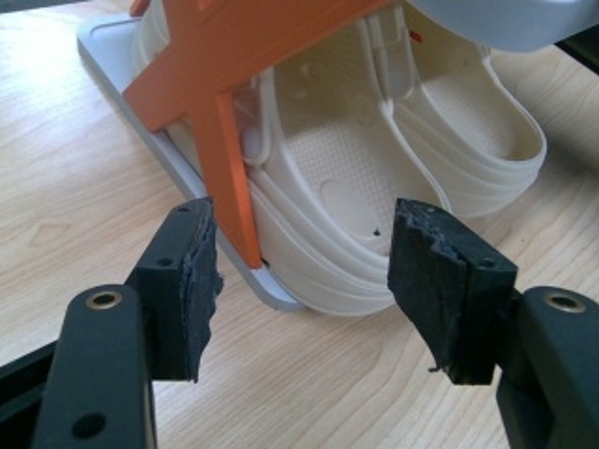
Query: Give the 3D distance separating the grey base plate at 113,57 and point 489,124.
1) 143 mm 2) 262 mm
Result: 2
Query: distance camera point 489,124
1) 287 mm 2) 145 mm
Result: 1
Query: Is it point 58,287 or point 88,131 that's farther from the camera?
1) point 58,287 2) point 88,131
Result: 2
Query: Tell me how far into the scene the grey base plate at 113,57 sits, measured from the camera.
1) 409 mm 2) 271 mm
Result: 2
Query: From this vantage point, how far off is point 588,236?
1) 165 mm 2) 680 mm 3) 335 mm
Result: 3
